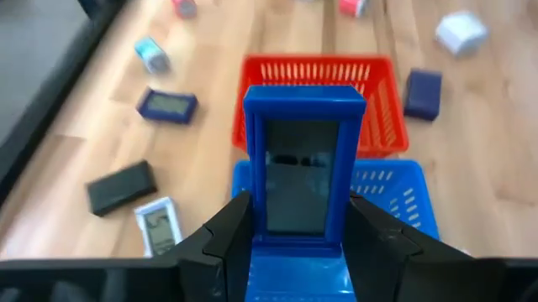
Would the red basket at (361, 71) have to move rightward in the picture to reach its centre? No
Moving sideways at a steady speed, the red basket at (361, 71) would exit the picture quickest by heading which way, left or right? Right
Suppose the photo fades out column by column, beginning on the right. Is the small white block at (462, 32) gone before the middle of the picture? Yes
